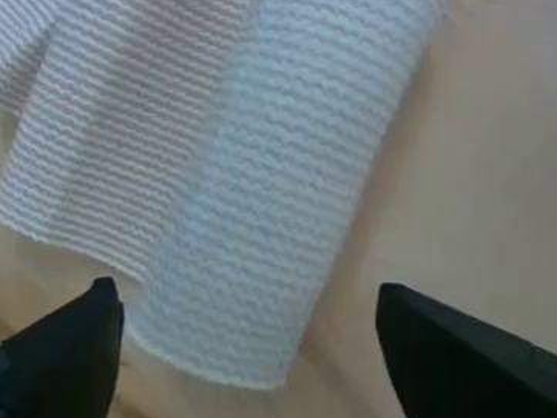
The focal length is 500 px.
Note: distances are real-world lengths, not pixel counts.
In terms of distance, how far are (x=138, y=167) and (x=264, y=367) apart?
76 millimetres

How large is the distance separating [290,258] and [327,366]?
0.120ft

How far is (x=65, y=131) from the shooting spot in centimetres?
15.8

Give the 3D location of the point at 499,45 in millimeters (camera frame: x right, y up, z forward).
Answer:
(54, 41, 132)

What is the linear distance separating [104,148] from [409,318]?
11.1 centimetres

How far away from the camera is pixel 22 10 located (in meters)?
0.192

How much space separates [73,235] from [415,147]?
11.1 cm

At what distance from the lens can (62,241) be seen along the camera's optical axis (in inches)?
6.43

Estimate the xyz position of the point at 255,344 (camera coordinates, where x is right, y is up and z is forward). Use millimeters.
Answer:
(-6, -34, 124)

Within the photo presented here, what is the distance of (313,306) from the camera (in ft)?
0.433

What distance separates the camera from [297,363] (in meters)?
0.141

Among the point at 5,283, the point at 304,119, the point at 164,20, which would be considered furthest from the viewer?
the point at 5,283

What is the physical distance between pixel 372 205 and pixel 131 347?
0.294ft

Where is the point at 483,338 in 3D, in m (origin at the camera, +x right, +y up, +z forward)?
(0.032, -0.020, 0.082)

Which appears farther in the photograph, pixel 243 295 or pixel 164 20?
pixel 164 20

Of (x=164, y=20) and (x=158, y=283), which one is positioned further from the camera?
(x=164, y=20)

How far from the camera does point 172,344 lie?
0.406ft

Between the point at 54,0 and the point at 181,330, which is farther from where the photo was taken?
the point at 54,0

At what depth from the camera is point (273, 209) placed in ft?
0.392

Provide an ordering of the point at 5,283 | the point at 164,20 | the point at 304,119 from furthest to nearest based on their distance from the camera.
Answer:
the point at 5,283 → the point at 164,20 → the point at 304,119

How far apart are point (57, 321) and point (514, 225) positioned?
4.14 inches

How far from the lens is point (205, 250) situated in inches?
4.76

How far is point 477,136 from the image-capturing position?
0.431 ft
